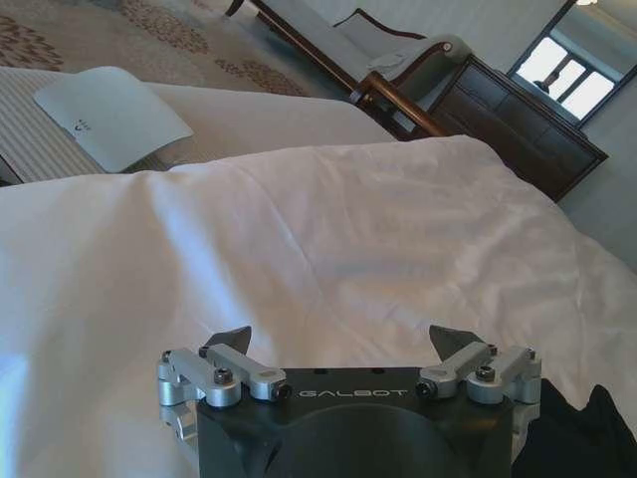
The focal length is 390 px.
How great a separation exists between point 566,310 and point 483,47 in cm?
304.2

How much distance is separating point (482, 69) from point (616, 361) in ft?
8.537

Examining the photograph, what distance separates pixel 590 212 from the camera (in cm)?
300.2

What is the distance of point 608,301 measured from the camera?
855mm

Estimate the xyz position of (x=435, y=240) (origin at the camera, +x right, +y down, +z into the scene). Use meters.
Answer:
(0.166, -0.007, 0.571)

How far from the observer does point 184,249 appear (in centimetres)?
26.9

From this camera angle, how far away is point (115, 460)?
0.177m

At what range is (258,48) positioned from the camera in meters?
3.042

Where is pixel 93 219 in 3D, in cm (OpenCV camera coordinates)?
(-13.8, -1.5, 23.7)

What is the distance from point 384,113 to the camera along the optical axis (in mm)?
3271

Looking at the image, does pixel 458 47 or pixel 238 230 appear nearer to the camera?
pixel 238 230

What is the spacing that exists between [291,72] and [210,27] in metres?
0.662

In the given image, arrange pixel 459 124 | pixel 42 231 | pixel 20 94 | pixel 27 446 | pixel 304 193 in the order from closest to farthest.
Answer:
pixel 27 446, pixel 42 231, pixel 304 193, pixel 20 94, pixel 459 124

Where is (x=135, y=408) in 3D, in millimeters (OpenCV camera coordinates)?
(-93, 82, 196)

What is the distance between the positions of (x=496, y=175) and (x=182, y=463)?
126.5 centimetres

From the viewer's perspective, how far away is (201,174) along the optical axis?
32.4cm

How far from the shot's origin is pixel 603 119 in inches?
110.89

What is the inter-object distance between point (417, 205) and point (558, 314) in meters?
0.279

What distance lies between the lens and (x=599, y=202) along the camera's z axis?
2961 millimetres

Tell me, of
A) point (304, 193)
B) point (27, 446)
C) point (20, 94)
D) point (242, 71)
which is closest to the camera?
point (27, 446)

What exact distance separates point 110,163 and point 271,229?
350 millimetres

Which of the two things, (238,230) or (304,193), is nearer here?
(238,230)

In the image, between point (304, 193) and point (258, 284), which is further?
point (304, 193)
